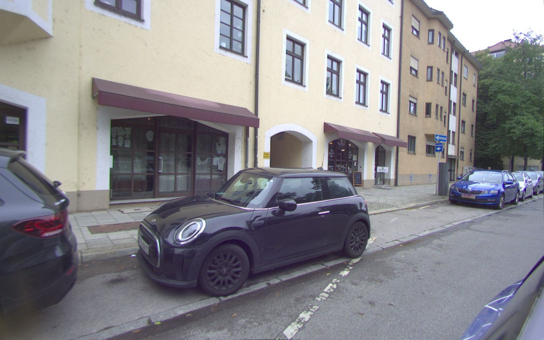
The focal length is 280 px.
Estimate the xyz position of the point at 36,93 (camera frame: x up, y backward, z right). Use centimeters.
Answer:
(158, -631, -520)

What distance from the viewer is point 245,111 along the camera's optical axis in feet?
32.0

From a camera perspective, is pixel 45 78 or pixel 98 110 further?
pixel 98 110

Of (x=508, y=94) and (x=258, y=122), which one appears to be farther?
(x=508, y=94)

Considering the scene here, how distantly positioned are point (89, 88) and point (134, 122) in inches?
64.8

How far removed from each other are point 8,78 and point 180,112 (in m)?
3.63

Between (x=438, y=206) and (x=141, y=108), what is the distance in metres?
10.8

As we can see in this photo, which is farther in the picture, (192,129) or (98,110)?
(192,129)

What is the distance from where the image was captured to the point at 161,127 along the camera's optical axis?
8664mm

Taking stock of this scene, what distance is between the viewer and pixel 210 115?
27.7 ft

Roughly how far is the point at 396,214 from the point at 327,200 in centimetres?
540

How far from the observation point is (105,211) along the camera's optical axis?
711 centimetres

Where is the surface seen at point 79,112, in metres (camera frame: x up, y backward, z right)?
(1.30, -6.92, -4.65)

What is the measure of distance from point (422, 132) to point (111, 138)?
21.1 metres

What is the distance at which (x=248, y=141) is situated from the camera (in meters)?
10.2

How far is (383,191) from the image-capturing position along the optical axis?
47.5 feet

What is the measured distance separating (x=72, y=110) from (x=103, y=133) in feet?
2.76

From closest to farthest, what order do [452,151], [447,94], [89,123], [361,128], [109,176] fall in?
[89,123]
[109,176]
[361,128]
[447,94]
[452,151]

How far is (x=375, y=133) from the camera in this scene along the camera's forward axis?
1576 centimetres

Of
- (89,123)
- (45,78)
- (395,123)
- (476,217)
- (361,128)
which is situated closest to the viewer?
(45,78)

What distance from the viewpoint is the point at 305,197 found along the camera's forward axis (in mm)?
4705

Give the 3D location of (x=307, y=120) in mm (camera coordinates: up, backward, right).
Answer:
(2005, -12604, 1744)

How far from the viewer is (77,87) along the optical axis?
6.82 m
